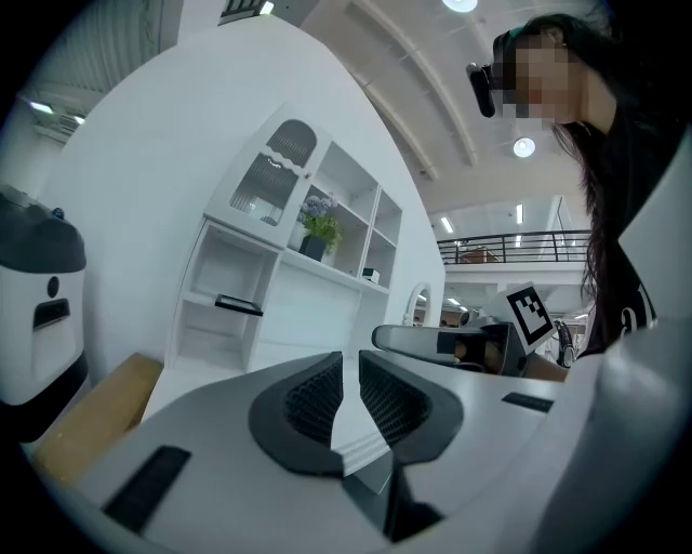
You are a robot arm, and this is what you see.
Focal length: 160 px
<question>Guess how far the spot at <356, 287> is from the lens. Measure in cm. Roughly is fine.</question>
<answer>106 cm</answer>
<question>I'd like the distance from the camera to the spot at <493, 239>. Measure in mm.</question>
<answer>3684 mm</answer>
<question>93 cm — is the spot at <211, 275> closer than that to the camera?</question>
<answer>Yes</answer>
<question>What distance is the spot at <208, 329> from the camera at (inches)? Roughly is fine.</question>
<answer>23 in</answer>
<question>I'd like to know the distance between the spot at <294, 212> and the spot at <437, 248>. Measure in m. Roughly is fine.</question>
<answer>2.28 m</answer>
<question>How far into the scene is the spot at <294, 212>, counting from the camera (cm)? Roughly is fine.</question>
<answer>60 cm</answer>
